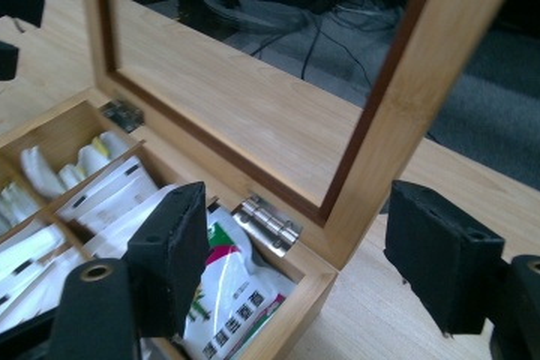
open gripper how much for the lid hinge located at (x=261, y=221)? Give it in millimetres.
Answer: 19 millimetres
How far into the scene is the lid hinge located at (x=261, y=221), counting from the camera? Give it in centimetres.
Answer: 18.2 centimetres
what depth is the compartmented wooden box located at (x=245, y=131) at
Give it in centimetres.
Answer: 32.4 centimetres
